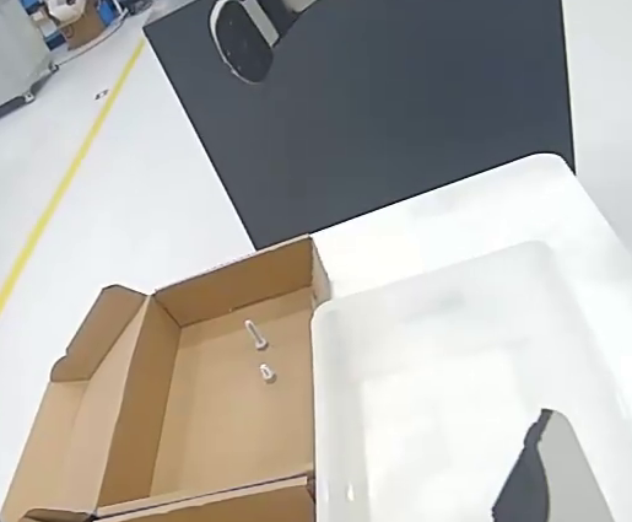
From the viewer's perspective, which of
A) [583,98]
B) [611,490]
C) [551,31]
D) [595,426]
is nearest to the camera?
[611,490]

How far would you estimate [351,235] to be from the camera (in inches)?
30.44

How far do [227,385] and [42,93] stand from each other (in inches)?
242.43

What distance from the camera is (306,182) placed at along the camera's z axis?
4.647 ft

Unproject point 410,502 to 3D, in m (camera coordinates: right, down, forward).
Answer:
(0.078, 0.191, 0.456)

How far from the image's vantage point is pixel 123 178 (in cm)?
333.9

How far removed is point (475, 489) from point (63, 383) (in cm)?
62.0

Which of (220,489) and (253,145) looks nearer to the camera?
(220,489)

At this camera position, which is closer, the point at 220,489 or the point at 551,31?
the point at 220,489

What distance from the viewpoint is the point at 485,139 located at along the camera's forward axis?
4.560 ft

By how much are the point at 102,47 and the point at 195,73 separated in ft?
18.931

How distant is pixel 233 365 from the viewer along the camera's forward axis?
0.660m

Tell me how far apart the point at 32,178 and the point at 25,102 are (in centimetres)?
244.9

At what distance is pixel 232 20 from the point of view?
1.532ft

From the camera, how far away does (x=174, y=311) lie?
0.744m

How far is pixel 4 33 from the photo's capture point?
568.7 cm

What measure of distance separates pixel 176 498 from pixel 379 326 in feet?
0.777

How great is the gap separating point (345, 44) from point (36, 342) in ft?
5.702

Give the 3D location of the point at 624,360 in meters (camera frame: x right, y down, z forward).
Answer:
(0.249, 0.081, 0.502)

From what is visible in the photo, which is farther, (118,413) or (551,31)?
(551,31)

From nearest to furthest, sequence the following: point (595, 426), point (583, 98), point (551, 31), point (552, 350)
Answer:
point (595, 426) < point (552, 350) < point (551, 31) < point (583, 98)

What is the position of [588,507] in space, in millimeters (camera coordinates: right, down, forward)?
(45, 40, 97)

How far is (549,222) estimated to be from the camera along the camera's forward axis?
2.185 feet
